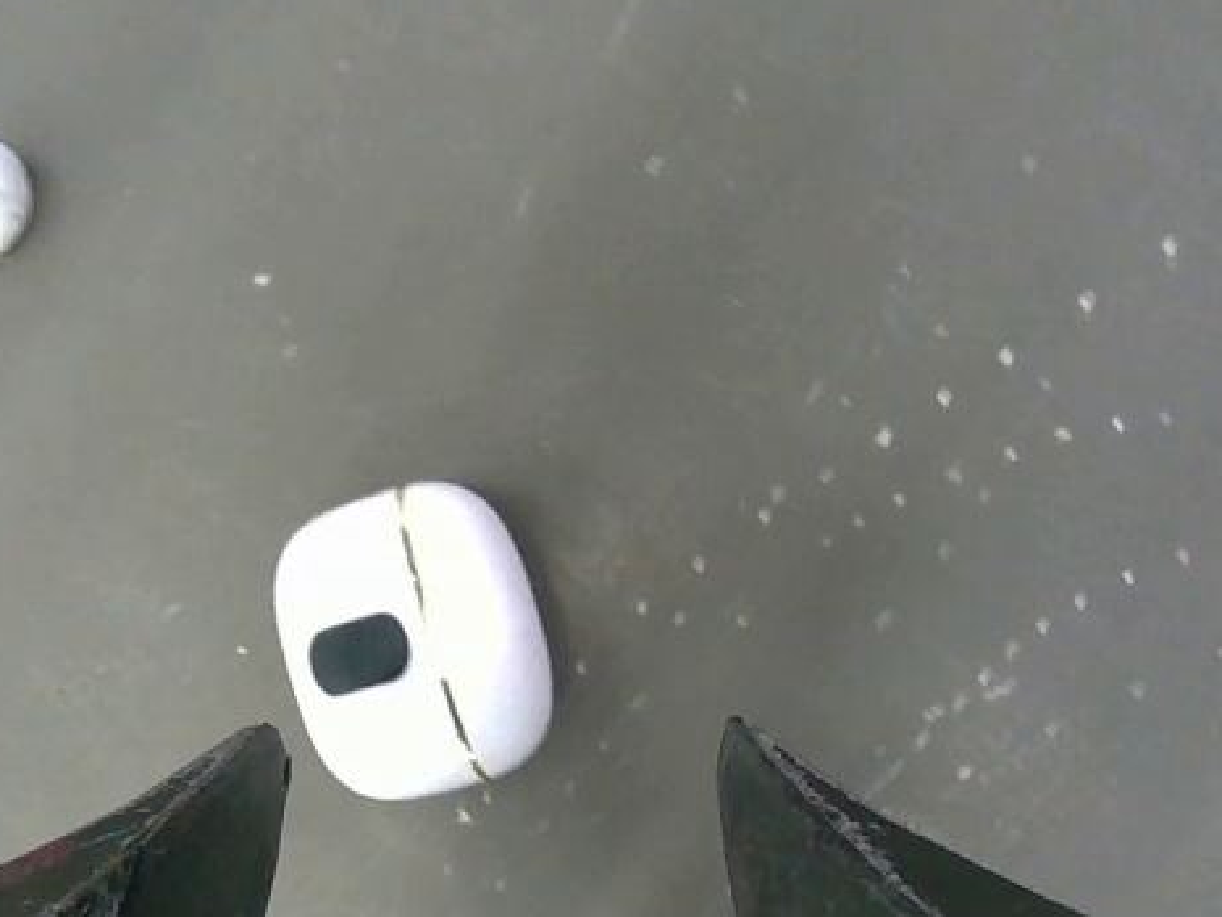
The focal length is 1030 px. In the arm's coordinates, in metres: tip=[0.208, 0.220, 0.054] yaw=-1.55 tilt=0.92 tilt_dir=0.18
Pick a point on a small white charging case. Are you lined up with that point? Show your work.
Small white charging case: at (408, 621)
Spot straight below the gripper: (536, 734)
Error right in the image ≈ -0.021 m
Error up in the image ≈ 0.019 m
Image right, in the arm's axes = (cos(yaw), sin(yaw)) = (cos(-1.55), sin(-1.55)) = (0.021, -1.000)
Image up, in the arm's axes = (-sin(yaw), cos(yaw)) = (1.000, 0.021)
Move = error right × image right + error up × image up = -0.021 × (0.021, -1.000) + 0.019 × (1.000, 0.021) = (0.019, 0.021) m
Target = tip + move = (0.208, 0.220) + (0.019, 0.021) = (0.227, 0.241) m
Length of the move = √(0.019² + 0.021²) = 0.028 m
Lined up (within 0.02 m)? 0.028 ≥ 0.02, so no
